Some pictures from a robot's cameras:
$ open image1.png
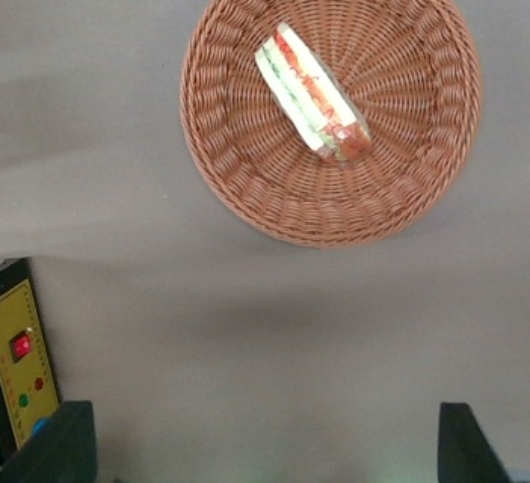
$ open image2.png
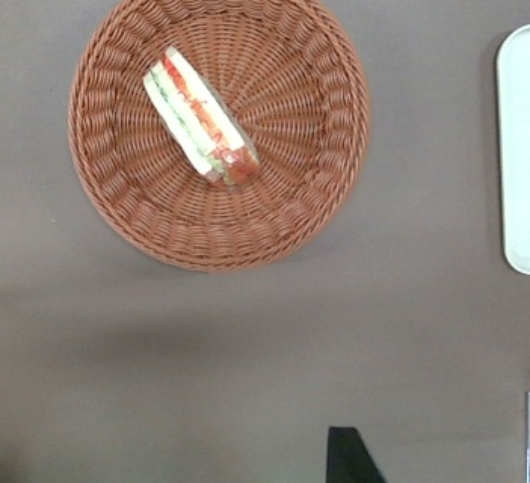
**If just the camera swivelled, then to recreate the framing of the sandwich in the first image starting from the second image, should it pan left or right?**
left

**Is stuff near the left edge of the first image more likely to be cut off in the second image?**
yes

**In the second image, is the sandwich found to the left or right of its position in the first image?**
left

